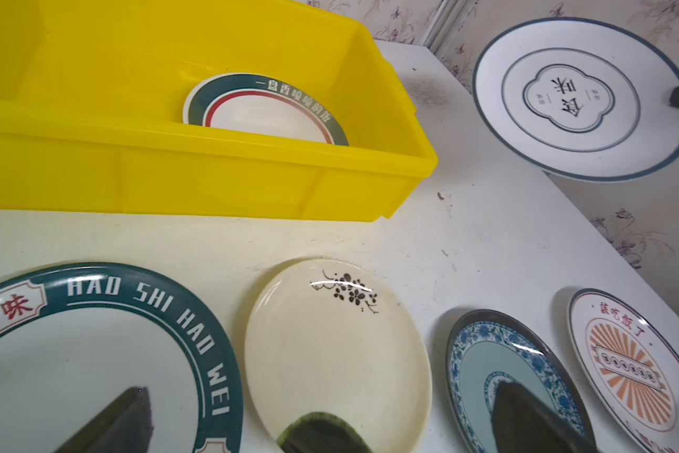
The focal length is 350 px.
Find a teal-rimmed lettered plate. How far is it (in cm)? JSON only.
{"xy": [249, 103], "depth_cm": 39.3}
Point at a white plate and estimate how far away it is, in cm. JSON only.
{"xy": [571, 83], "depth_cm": 32.4}
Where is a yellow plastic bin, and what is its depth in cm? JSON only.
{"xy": [64, 41], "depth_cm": 36.8}
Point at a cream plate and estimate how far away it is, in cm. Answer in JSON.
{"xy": [337, 363], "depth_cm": 27.7}
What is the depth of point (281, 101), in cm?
41.0
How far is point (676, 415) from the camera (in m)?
0.393
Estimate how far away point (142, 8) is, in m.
0.373
